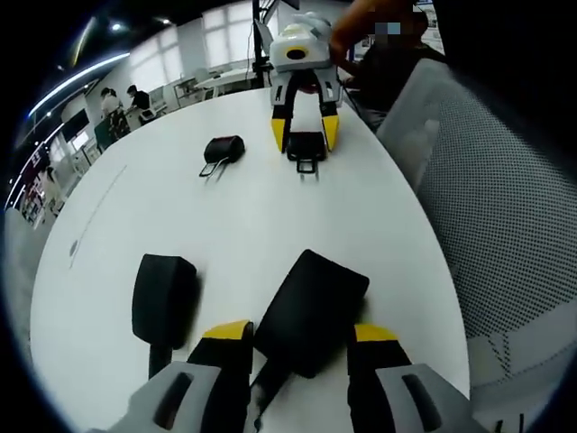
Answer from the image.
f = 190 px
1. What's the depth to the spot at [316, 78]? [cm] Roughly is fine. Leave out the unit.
21
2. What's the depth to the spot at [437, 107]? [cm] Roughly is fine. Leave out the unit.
17
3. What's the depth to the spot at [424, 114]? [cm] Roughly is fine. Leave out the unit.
19
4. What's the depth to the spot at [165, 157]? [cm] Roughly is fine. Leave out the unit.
29
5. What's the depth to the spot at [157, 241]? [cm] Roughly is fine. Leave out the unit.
17
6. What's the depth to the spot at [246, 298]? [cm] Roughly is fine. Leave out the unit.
14
